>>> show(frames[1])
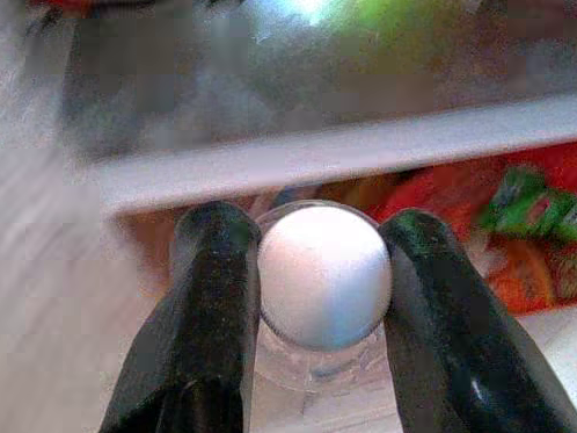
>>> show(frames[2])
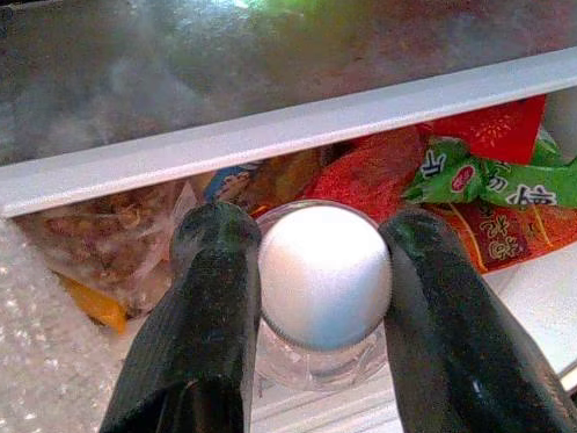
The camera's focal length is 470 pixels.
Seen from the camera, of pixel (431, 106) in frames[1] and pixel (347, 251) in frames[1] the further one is pixel (431, 106) in frames[1].
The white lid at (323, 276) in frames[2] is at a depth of 9.1 centimetres.
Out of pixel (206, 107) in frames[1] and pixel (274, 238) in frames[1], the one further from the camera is pixel (206, 107) in frames[1].
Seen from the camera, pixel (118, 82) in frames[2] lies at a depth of 27.7 centimetres.
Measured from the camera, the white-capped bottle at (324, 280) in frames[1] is 8.9 centimetres away.
